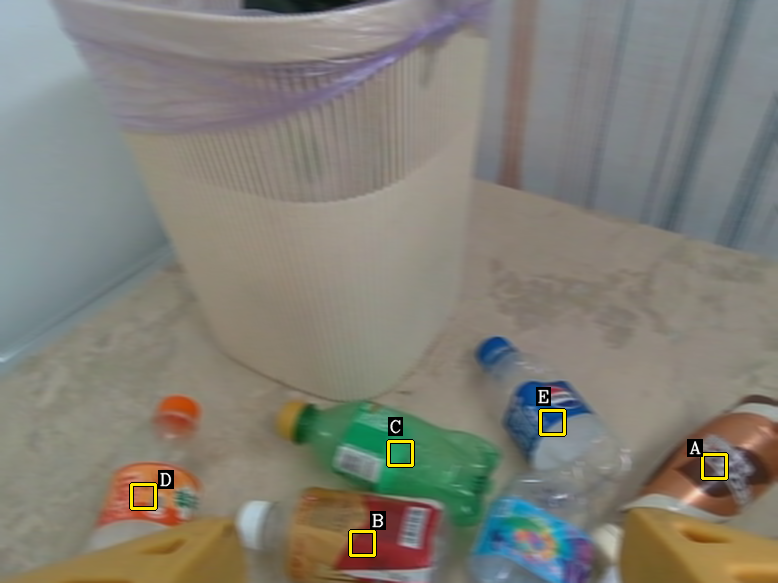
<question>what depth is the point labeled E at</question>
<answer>15.5 inches.</answer>
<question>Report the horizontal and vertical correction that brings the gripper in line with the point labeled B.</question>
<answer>Left: 1.4 inches, down: 7.3 inches.</answer>
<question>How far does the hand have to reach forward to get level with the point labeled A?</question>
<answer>8.7 inches.</answer>
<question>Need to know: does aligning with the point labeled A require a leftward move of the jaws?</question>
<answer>No.</answer>
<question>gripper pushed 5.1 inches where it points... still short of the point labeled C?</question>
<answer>Yes.</answer>
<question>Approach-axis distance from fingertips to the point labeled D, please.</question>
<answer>7.8 inches.</answer>
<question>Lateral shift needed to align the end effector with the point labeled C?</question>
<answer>Left: 0.6 inches.</answer>
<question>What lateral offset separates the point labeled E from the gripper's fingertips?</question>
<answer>Right: 3.5 inches.</answer>
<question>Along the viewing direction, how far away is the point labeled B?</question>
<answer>13.0 inches.</answer>
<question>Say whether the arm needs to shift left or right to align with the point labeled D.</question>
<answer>Left.</answer>
